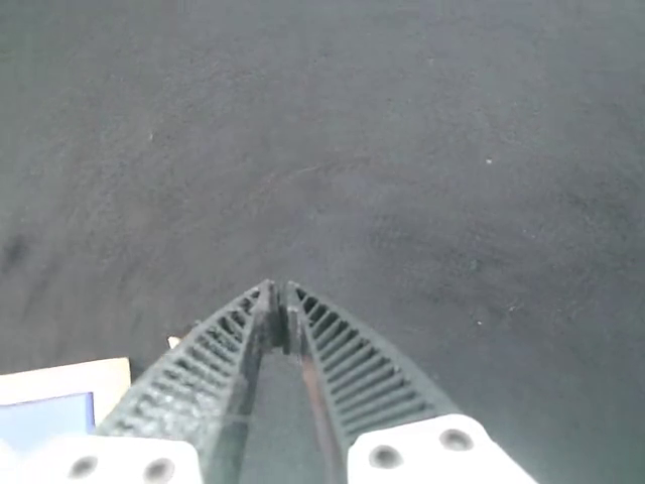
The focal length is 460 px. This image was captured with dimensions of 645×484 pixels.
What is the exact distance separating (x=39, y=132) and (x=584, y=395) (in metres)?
0.239

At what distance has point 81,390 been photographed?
16.9 centimetres

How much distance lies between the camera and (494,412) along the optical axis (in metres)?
0.155

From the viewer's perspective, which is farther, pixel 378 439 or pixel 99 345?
pixel 99 345

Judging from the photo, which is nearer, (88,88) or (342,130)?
(342,130)

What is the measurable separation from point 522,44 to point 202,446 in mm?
183

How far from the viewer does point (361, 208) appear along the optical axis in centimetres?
17.7

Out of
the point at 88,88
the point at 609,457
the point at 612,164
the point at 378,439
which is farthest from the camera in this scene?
the point at 88,88

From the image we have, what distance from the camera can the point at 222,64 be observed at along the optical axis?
0.653 feet

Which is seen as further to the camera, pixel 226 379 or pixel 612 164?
pixel 612 164

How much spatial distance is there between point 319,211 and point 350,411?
10.4 centimetres

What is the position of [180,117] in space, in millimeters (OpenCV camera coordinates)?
(-58, -50, 196)

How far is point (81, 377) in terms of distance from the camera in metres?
0.171

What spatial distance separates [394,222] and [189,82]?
108 mm

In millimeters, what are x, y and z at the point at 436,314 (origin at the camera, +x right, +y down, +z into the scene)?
(43, 29, 164)

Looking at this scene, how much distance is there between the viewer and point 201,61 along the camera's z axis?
201 mm

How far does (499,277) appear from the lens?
0.540 ft

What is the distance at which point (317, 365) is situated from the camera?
0.309 ft

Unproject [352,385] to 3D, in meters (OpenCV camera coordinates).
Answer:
(0.007, 0.029, 0.089)

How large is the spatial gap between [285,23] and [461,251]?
0.122m

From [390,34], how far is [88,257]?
0.155 metres

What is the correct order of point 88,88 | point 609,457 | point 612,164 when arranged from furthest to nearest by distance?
point 88,88, point 612,164, point 609,457

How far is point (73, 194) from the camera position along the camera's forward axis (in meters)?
0.195
